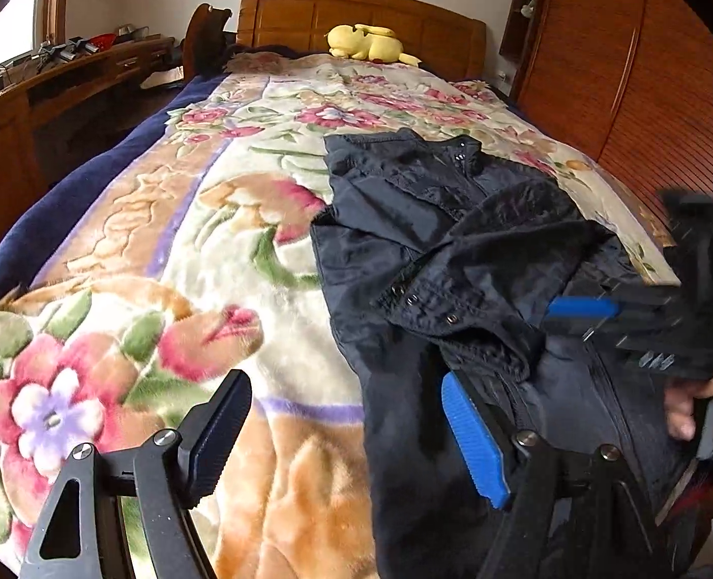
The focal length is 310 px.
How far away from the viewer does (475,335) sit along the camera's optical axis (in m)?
0.225

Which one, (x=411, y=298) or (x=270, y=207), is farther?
(x=270, y=207)

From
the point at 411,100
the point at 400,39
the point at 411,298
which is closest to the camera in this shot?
the point at 411,298

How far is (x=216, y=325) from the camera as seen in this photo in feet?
0.712

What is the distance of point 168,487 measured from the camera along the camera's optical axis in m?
0.051

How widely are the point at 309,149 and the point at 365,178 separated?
167 mm

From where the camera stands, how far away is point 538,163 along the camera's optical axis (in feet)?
2.215

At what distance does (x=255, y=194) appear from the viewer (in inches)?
13.80

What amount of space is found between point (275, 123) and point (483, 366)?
0.585 m

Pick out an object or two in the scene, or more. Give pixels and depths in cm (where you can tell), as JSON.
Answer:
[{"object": "long wooden desk", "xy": [49, 97]}, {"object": "wooden wardrobe", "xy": [634, 82]}, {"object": "yellow plush toy", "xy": [369, 43], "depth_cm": 116.7}, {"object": "wooden headboard", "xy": [354, 10]}, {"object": "black jacket", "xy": [436, 239]}]

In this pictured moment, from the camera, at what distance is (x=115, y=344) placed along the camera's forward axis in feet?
0.599

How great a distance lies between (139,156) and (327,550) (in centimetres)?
57.6

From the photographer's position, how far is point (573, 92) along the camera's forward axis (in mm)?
941

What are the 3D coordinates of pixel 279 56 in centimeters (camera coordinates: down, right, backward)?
(-109.9, -35.1, -114.4)

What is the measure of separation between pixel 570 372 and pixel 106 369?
34.6cm

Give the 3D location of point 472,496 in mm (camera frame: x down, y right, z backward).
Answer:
(103, 59, -124)

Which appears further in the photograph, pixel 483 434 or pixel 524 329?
pixel 524 329

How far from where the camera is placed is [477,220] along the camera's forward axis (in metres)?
0.335
